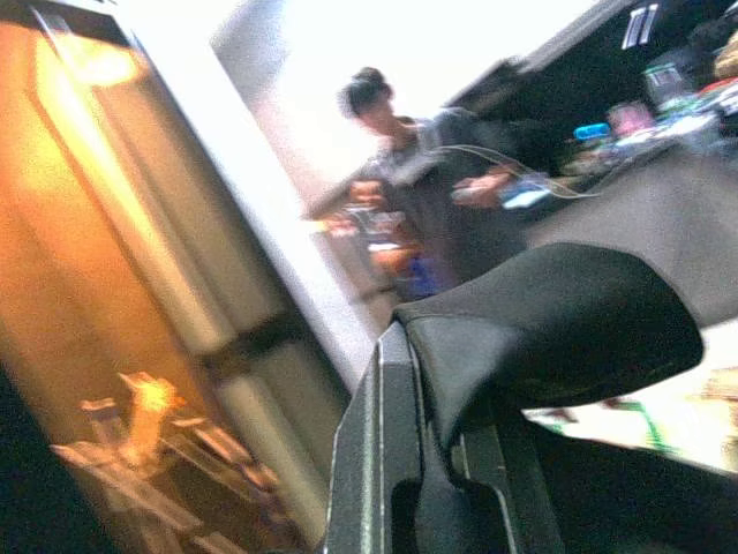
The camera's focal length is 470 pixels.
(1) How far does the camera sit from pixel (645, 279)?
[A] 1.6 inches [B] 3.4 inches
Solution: B
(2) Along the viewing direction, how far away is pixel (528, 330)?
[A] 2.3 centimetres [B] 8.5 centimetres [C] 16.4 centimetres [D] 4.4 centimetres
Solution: B
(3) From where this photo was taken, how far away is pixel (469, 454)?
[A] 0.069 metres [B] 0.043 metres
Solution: A
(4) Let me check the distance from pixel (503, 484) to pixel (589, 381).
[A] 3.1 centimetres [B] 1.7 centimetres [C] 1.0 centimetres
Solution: A
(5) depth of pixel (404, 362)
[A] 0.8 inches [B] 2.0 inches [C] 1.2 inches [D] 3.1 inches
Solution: D
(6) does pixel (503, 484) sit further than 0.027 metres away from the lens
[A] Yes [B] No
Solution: A
